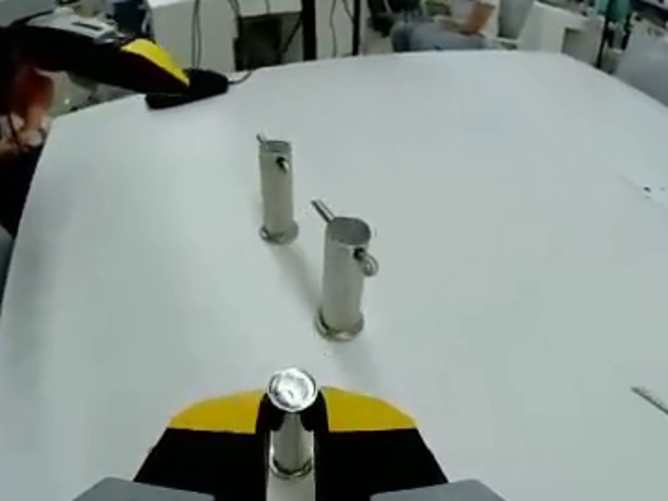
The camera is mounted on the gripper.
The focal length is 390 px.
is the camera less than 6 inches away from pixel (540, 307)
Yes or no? No
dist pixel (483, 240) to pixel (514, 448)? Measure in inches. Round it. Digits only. 6
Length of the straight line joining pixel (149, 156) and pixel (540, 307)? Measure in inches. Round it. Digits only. 14
